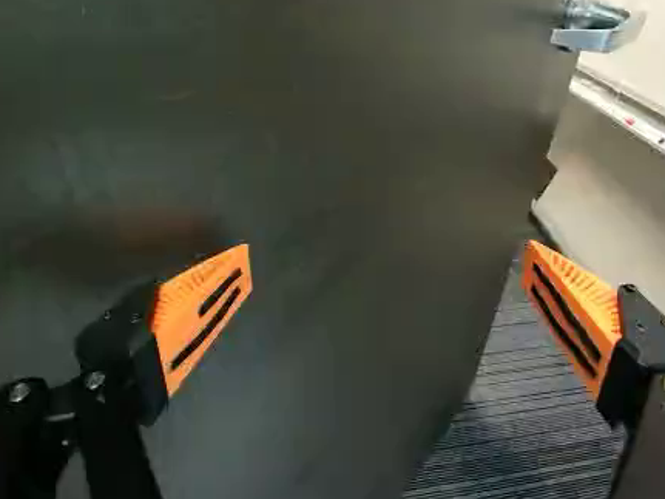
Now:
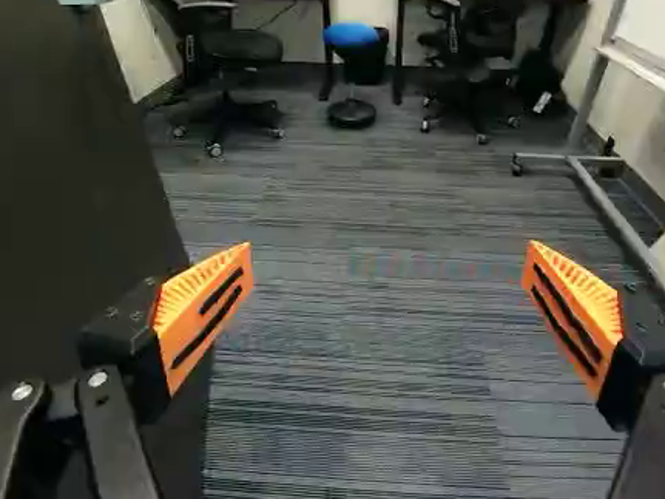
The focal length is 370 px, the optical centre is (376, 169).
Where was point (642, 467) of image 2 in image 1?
on the gripper
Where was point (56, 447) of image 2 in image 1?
on the gripper
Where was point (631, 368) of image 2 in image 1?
on the gripper
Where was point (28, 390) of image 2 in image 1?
on the gripper
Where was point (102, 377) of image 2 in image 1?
on the gripper
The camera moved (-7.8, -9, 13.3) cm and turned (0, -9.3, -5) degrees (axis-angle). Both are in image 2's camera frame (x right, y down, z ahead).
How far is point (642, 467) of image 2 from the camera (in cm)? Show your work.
In image 1: it moves with the camera, so can't triangulate
Depth by eye ≈ 8.4 cm
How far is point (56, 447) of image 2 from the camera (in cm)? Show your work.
In image 1: it moves with the camera, so can't triangulate
Depth by eye ≈ 10.2 cm
